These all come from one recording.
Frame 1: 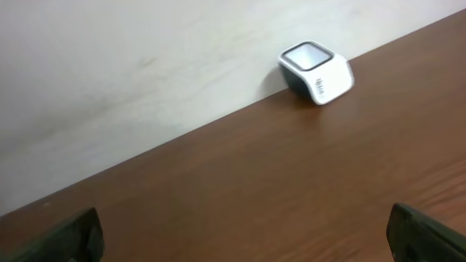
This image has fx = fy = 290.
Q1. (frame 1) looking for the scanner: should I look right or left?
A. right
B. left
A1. A

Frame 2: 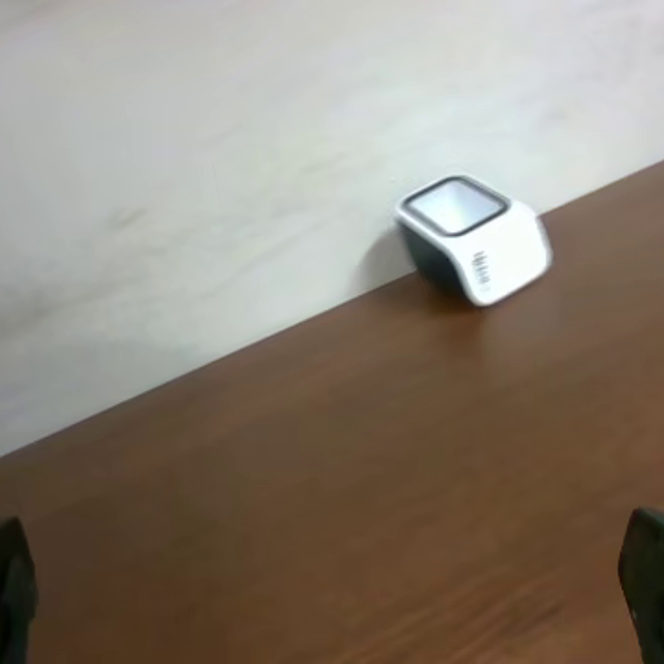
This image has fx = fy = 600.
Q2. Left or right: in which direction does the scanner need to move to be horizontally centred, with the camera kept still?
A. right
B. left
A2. B

